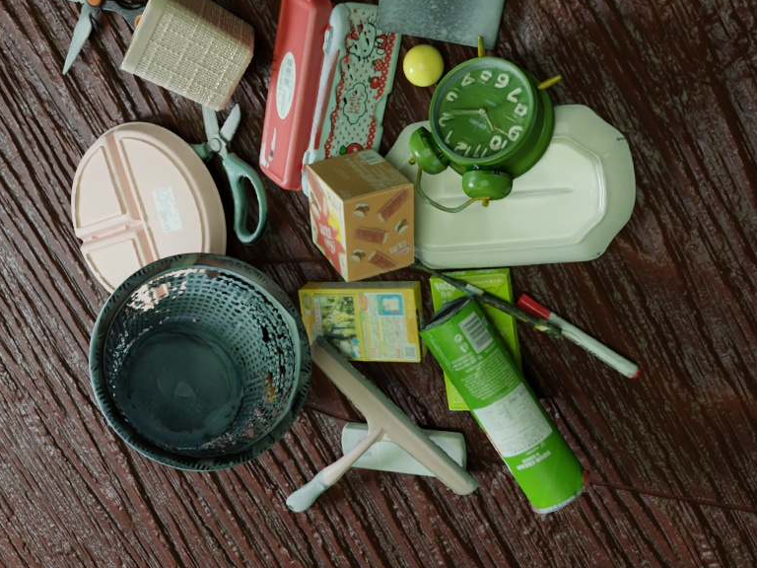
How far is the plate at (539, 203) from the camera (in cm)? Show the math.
Opposite edges: (414, 206), (636, 179)
Actual size across the view ≈ 22.6 cm
Apparent size = √((636 - 414)² + (206 - 179)²) = 224 px
Focal length ≈ 900 px
Distance from the camera = focal length × actual size / apparent size = 900 × 22.6 / 224 = 90.8 cm
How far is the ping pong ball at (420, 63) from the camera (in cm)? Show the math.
Opposite edges: (423, 44), (423, 87)
Actual size across the view ≈ 4.3 cm
Apparent size = 87 - 44 = 43 px
Distance from the camera = focal length × actual size / apparent size = 900 × 4.3 / 43 = 90.0 cm
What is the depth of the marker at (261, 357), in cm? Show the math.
Opposite edges: (261, 313), (267, 400)
Actual size across the view ≈ 10.6 cm
Apparent size = √((267 - 261)² + (400 - 313)²) = 87 px
Distance from the camera = focal length × actual size / apparent size = 900 × 10.6 / 87 = 109.7 cm
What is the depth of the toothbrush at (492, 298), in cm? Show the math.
Opposite edges: (413, 262), (560, 333)
Actual size across the view ≈ 17.0 cm
Apparent size = √((560 - 413)² + (333 - 262)²) = 163 px
Distance from the camera = focal length × actual size / apparent size = 900 × 17.0 / 163 = 93.9 cm
